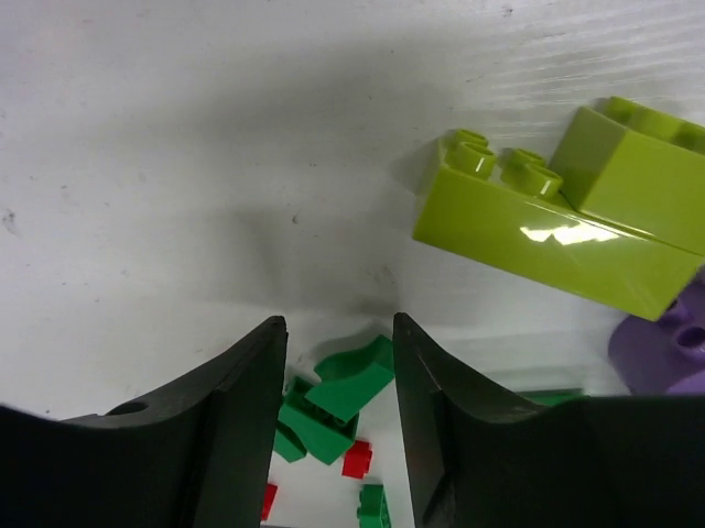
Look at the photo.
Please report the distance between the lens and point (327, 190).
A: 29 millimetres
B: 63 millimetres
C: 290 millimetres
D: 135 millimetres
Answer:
D: 135 millimetres
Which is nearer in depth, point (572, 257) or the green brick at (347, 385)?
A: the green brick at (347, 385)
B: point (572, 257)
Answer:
B: point (572, 257)
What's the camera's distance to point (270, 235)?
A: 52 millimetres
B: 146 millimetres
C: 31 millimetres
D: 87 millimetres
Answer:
B: 146 millimetres
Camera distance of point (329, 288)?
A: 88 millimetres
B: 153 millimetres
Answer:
B: 153 millimetres
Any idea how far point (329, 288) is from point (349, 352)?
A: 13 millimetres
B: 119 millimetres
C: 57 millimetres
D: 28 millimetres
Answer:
D: 28 millimetres
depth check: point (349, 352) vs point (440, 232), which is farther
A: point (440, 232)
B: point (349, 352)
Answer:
B: point (349, 352)
